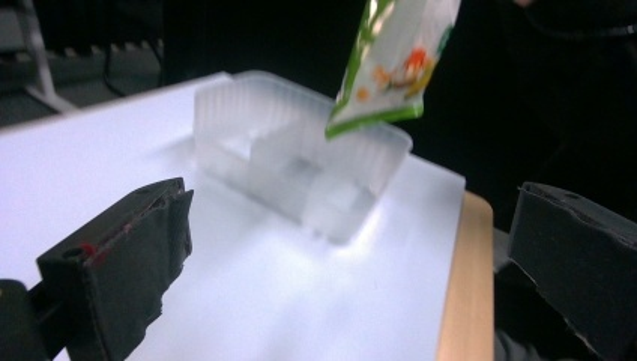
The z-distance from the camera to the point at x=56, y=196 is 31 cm.
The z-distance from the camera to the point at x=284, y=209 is 36 cm.
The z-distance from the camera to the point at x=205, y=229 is 32 cm.
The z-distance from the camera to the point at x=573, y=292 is 6 cm.
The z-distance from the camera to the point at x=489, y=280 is 37 cm.
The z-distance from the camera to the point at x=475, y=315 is 33 cm.
